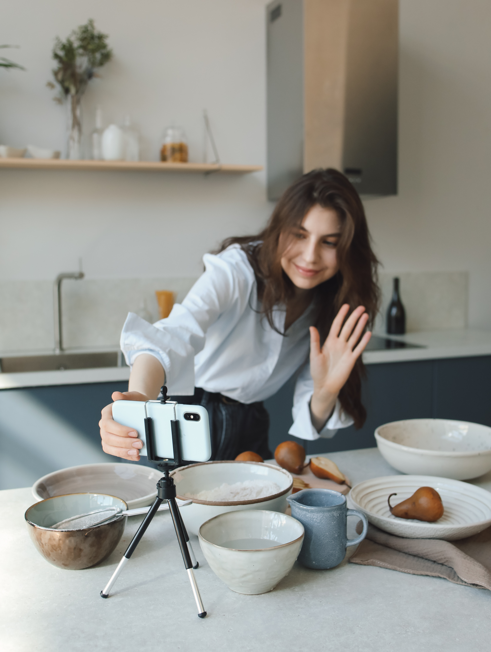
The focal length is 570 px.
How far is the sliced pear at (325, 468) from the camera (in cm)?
112.4
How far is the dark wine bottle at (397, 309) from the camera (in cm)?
309.8
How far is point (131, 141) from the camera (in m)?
2.518
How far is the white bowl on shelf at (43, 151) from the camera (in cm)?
234.0
